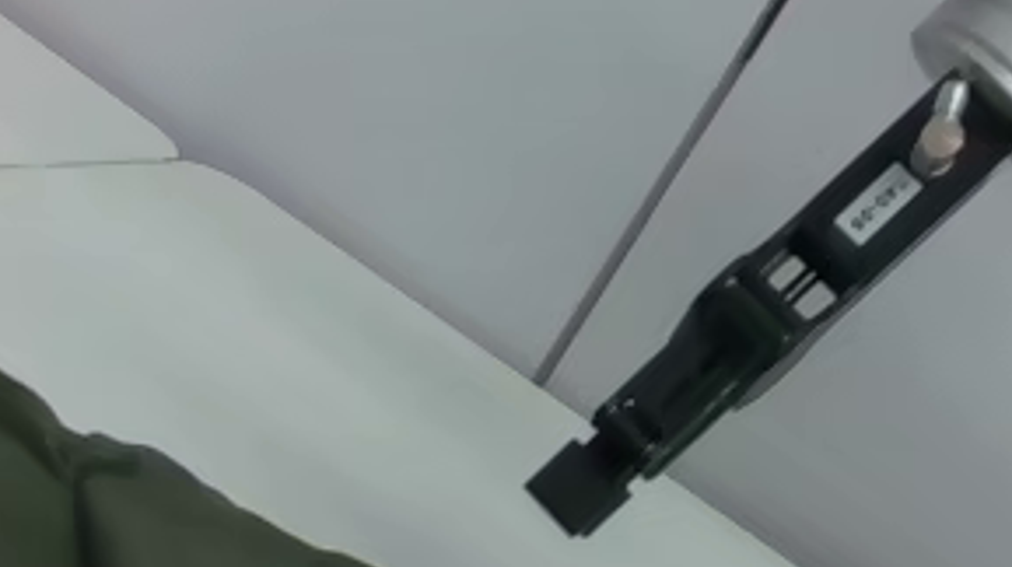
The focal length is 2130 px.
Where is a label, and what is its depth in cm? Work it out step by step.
Location: (894, 190)
Opposite edges: (845, 236), (910, 171)
Size in the image = √((910 − 845)² + (236 − 171)²) = 92 px
Physical size ≈ 2.1 cm
Distance = focal length × physical size ÷ size in the image = 2130 × 2.1 ÷ 92 = 48.6 cm
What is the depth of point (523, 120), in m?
0.880
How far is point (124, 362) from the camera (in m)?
0.677
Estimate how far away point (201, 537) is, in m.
0.573
